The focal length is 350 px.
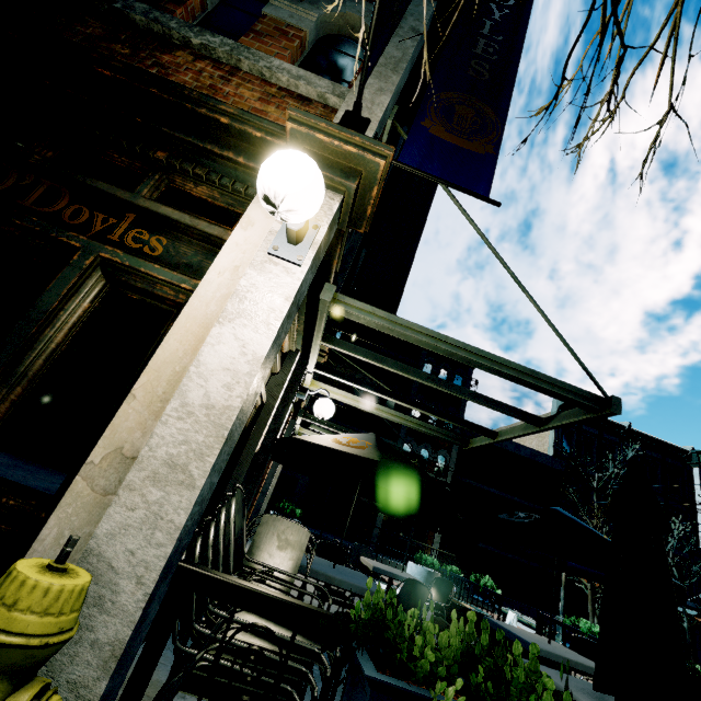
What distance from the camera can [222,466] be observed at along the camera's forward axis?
176 centimetres

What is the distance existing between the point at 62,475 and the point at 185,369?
1043 centimetres

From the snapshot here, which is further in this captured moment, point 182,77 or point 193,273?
point 182,77

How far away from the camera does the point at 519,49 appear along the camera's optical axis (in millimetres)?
3686

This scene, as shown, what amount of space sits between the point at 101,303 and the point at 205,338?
0.81 meters

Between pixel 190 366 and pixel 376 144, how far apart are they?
174 cm

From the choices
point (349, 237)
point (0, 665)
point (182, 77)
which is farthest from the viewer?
point (349, 237)

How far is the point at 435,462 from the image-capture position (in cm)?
1780

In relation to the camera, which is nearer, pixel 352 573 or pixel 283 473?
pixel 352 573

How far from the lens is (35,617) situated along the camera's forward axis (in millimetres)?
992

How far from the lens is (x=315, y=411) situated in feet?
15.8

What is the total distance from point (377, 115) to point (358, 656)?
317 centimetres

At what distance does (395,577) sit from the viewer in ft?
21.4

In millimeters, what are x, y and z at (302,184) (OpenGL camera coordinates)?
(-203, 706, -1491)

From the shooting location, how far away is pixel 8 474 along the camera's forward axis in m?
7.00

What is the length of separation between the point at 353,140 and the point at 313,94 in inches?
37.8

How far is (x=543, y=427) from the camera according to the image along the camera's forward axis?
13.6 feet

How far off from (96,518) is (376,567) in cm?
622

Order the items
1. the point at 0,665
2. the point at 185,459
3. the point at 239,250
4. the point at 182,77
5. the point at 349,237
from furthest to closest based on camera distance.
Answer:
the point at 349,237 → the point at 182,77 → the point at 239,250 → the point at 185,459 → the point at 0,665

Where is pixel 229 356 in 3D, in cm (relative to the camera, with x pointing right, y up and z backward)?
(-60, -3, -173)

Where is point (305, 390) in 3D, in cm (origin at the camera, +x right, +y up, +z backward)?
(-64, -56, -492)

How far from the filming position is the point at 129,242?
226cm

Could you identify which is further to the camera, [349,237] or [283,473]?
[283,473]
